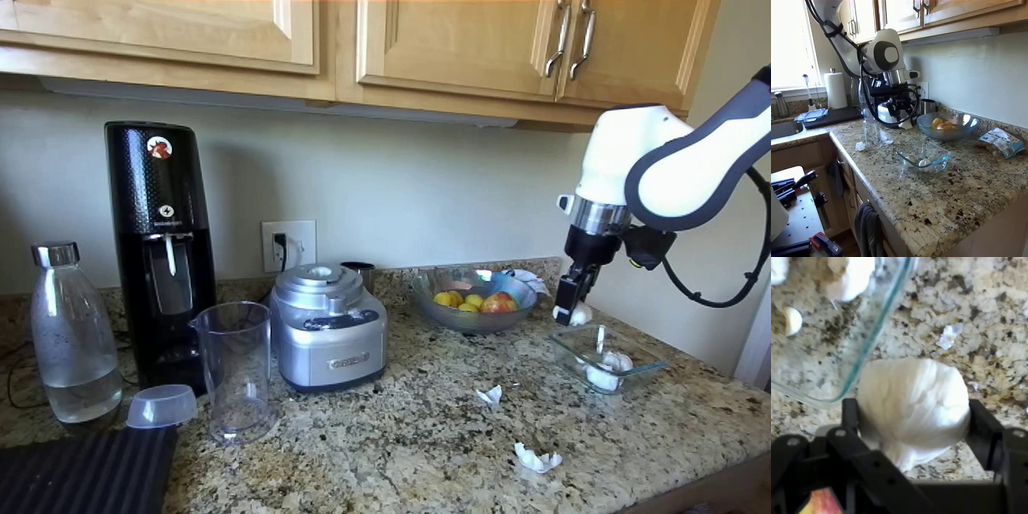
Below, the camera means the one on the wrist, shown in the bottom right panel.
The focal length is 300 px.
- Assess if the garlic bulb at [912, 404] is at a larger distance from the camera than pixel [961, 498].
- yes
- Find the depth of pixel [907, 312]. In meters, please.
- approx. 0.286 m
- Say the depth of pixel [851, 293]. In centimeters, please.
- approx. 24.1 cm
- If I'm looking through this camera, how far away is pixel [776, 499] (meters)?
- approx. 0.083 m
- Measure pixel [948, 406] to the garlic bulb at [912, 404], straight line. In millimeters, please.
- approx. 17 mm
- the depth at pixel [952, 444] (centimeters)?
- approx. 14.9 cm
